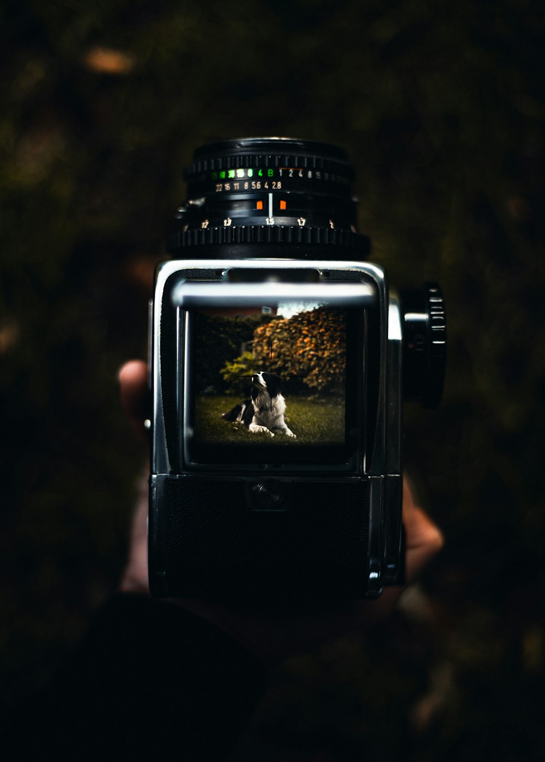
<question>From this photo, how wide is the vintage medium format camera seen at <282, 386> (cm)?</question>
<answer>Roughly 10.9 centimeters.</answer>
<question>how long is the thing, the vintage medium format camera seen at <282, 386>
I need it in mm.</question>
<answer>Best guess, 176 millimeters.</answer>
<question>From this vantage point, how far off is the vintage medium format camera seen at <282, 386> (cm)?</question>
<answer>Around 39.3 centimeters.</answer>
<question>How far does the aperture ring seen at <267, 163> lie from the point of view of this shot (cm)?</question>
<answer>Approximately 39.9 centimeters.</answer>
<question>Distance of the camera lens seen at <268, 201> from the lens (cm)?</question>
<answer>Estimated at 40.1 centimeters.</answer>
